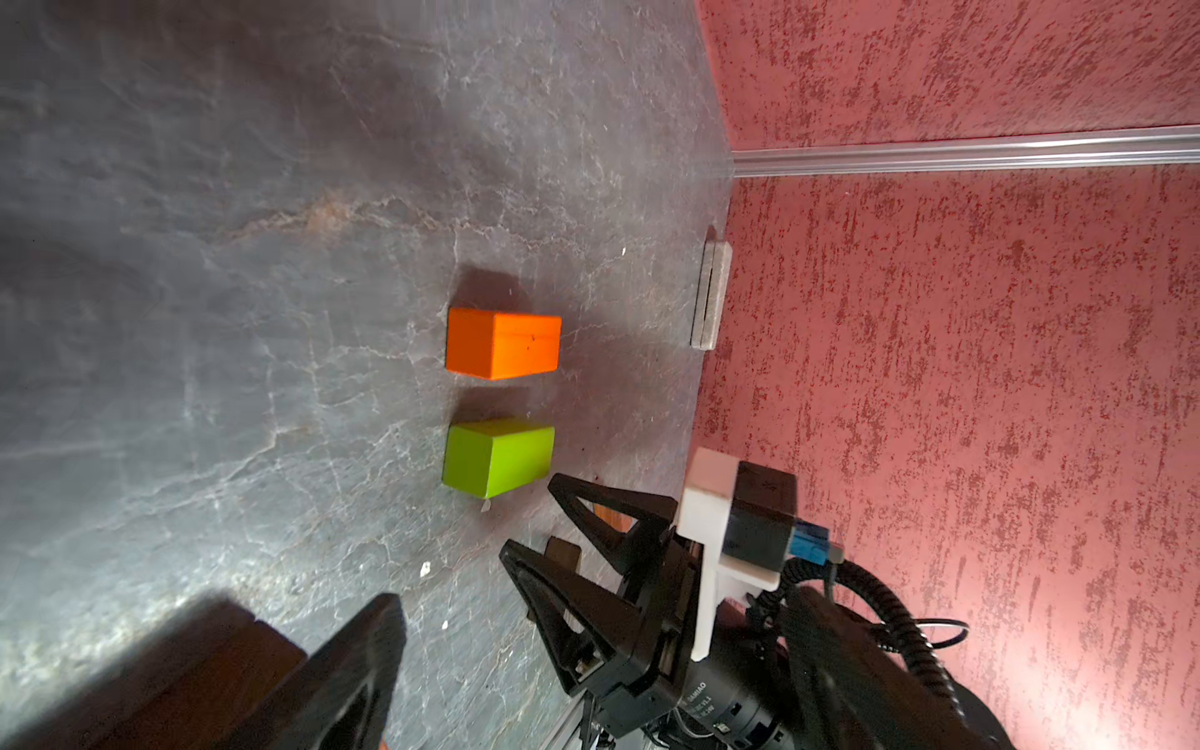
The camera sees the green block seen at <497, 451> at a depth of 21.0 cm.
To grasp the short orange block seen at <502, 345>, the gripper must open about 3.0 cm.
